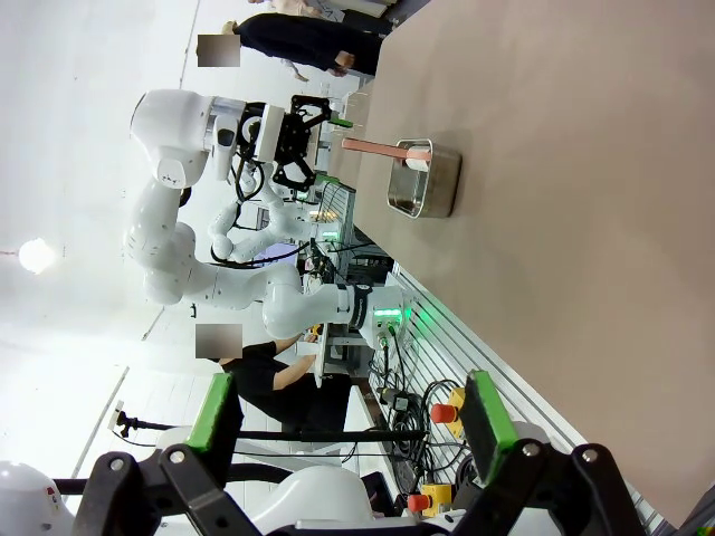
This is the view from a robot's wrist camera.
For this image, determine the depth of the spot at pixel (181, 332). 463.2 cm
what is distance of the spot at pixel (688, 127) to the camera 22.6 cm
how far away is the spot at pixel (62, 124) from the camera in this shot 346.1 cm
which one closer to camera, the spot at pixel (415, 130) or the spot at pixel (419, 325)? the spot at pixel (415, 130)
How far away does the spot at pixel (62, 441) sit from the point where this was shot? 257.3 cm
